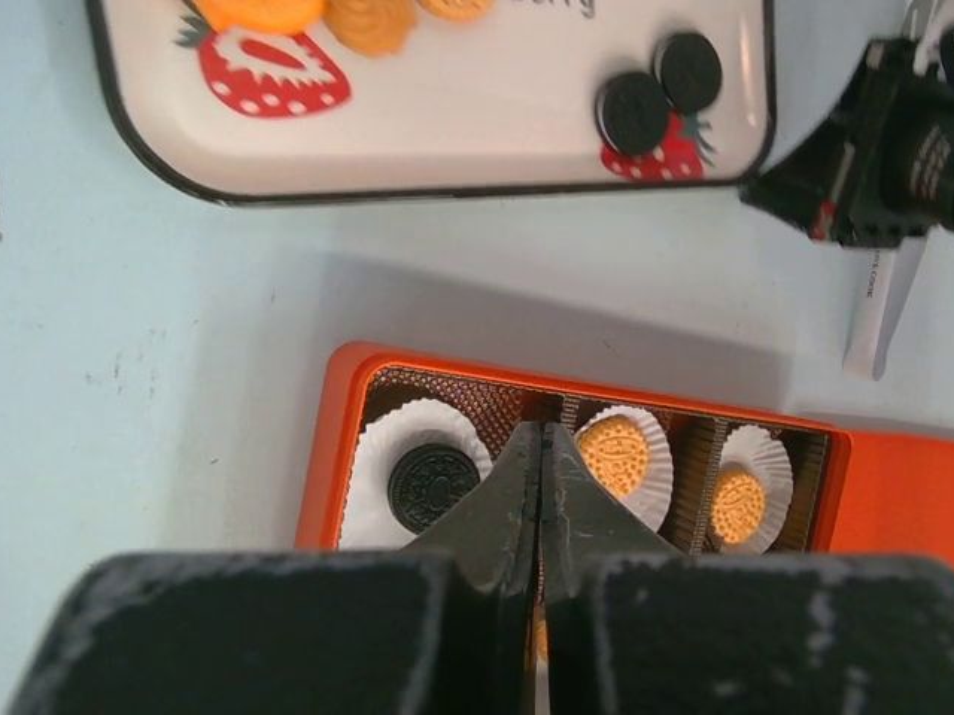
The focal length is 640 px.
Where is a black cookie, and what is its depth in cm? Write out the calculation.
Pixel: (433, 480)
Endpoints: (392, 512), (461, 452)
Span in pixels = √((461 - 392)² + (512 - 452)²) = 91 px
Real span ≈ 4.3 cm
Distance from the camera = focal length × real span / span in pixels = 640 × 4.3 / 91 = 30.2 cm
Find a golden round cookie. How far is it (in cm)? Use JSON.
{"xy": [613, 446], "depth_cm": 36.3}
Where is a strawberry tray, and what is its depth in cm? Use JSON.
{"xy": [267, 118], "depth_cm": 27.0}
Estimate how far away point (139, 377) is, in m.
0.260
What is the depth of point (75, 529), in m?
0.255
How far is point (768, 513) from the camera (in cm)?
43.9
